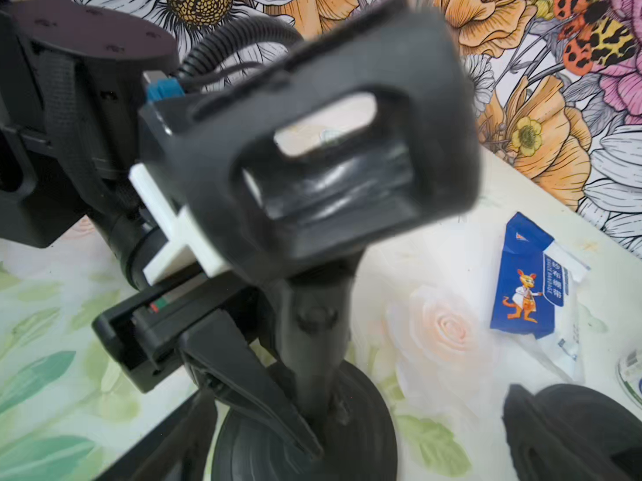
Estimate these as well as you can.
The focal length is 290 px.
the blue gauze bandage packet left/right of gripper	Right.
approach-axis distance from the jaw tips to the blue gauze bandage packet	14.2 centimeters.
